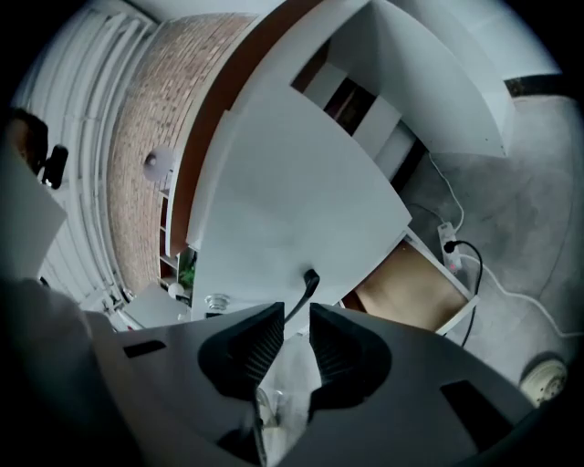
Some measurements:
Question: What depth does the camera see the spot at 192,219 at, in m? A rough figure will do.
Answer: The depth is 0.28 m.

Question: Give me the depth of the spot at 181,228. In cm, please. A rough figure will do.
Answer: 27 cm from the camera.

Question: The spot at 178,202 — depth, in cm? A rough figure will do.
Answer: Its depth is about 22 cm.

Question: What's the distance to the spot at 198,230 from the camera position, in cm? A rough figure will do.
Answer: Looks like 30 cm.

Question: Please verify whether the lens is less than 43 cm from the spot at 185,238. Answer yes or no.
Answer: yes

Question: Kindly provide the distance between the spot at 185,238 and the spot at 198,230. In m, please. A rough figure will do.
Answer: Around 0.06 m, point to point.

